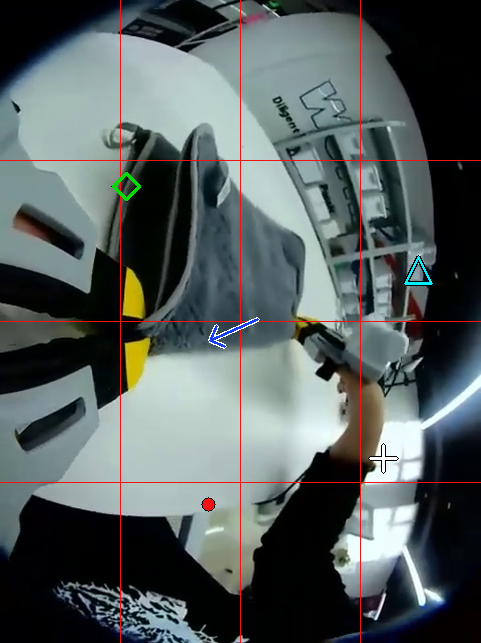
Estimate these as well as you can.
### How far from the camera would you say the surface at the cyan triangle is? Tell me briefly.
221.1 cm from the camera.

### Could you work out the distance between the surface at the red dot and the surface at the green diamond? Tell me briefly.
Estimated: 27.0 cm.

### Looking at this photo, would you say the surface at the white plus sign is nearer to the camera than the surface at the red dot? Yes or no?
No

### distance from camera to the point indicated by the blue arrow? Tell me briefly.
The point indicated by the blue arrow sits about 17.5 cm away.

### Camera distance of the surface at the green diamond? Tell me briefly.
Maybe 11.3 cm.

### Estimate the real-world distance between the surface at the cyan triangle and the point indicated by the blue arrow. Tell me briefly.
About 341.8 cm.

